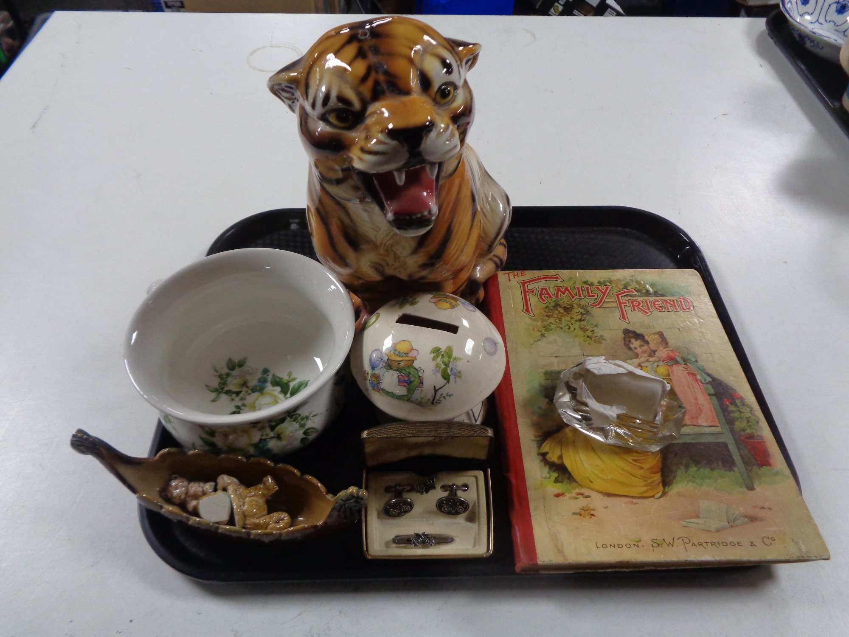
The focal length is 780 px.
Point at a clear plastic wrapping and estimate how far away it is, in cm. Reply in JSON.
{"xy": [619, 405], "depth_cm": 55.8}
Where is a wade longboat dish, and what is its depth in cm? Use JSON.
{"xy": [248, 472], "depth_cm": 51.4}
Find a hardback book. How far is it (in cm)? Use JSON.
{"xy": [628, 483], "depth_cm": 53.6}
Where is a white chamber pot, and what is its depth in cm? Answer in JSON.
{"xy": [243, 351], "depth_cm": 59.9}
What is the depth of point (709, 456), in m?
0.552
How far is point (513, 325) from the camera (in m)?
0.619
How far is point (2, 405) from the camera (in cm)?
61.9
